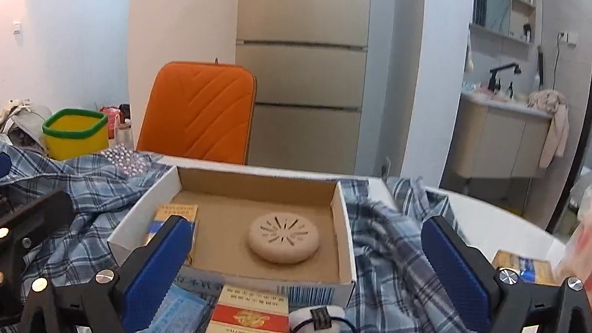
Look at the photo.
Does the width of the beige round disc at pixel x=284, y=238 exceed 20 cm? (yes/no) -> No.
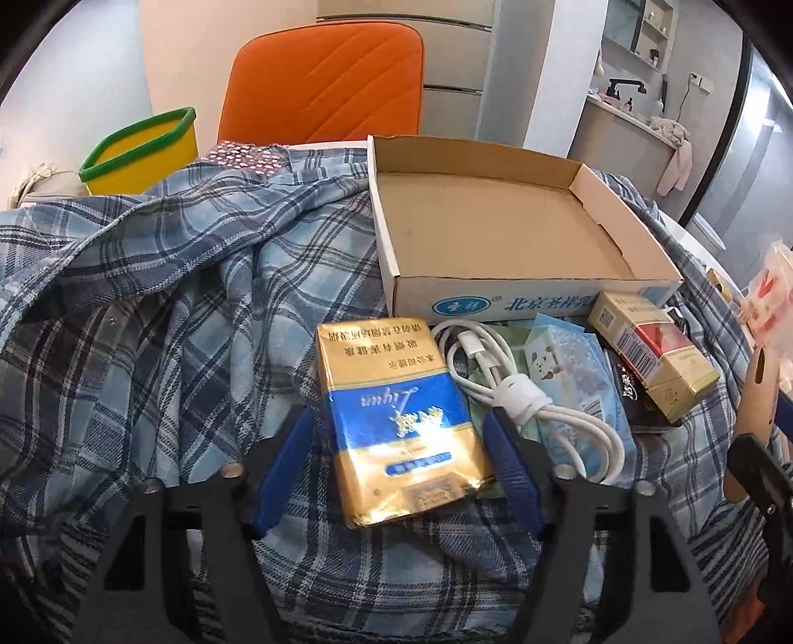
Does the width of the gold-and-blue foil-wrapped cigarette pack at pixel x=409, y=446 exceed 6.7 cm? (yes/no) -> No.
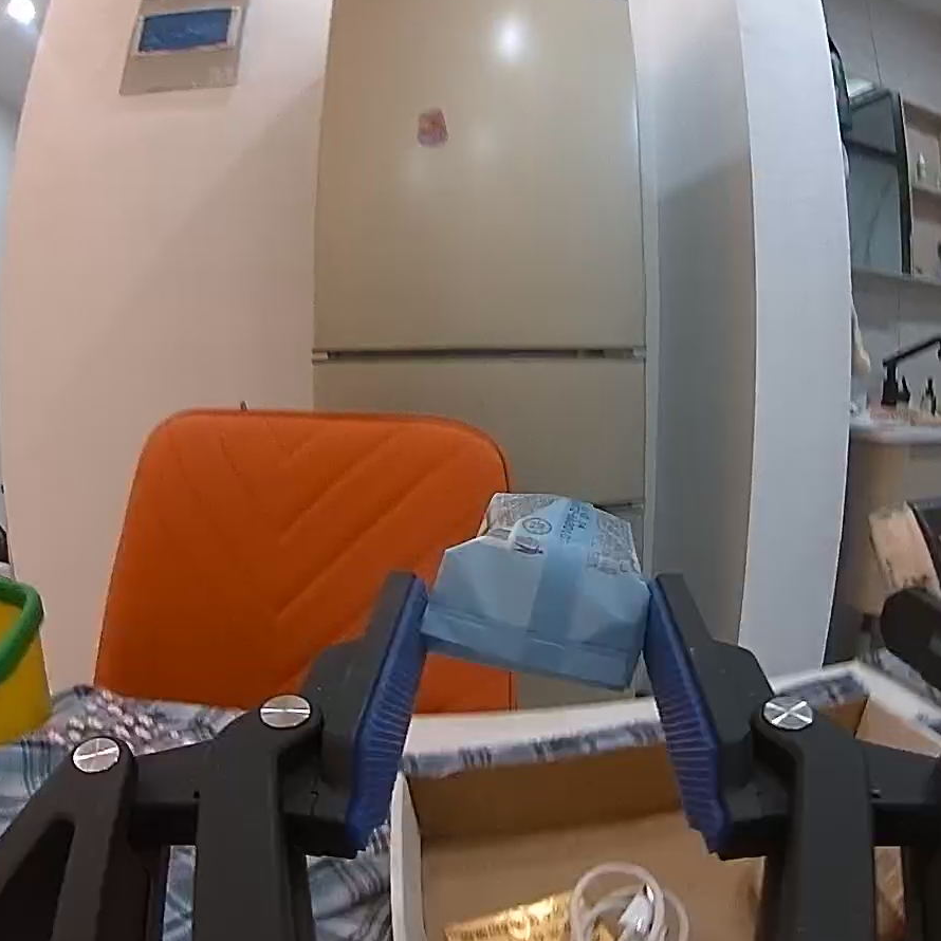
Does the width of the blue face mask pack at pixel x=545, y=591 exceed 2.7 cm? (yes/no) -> Yes.
